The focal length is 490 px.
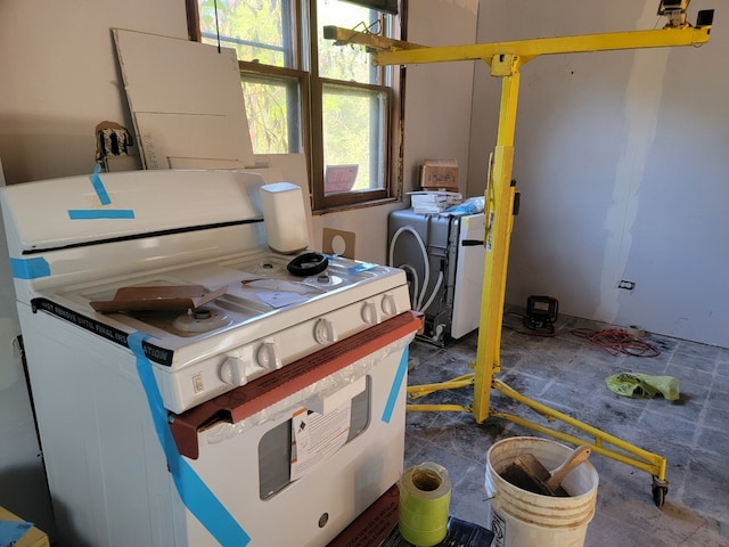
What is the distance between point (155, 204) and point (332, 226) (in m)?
1.69

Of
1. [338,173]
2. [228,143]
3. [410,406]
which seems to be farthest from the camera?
[338,173]

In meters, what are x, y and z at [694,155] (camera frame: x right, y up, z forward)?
(2.36, 0.84, 3.49)

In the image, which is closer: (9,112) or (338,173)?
(9,112)

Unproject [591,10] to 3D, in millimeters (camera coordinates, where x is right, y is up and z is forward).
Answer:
(1727, 1995, 3707)

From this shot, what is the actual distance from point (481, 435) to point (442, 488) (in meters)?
1.12

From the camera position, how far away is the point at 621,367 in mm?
3291

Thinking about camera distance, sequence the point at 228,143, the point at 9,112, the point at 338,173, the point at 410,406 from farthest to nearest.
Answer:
the point at 338,173, the point at 410,406, the point at 228,143, the point at 9,112

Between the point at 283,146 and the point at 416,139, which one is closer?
the point at 283,146

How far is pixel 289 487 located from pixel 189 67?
1.68 m

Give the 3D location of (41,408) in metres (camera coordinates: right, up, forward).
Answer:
(-0.92, -0.38, 1.39)

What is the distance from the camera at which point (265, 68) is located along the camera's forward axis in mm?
2566

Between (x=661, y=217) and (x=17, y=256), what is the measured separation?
3983 millimetres

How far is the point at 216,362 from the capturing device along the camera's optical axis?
3.28 feet

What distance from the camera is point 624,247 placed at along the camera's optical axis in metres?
3.87

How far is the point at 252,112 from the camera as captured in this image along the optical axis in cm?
261

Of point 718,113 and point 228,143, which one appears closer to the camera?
point 228,143

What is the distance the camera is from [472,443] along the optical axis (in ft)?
7.92

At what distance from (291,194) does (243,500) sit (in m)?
0.98

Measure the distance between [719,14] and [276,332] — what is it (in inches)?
152

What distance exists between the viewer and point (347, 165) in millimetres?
3316

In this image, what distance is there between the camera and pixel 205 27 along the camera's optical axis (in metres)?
2.26

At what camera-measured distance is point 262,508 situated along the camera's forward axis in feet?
3.85
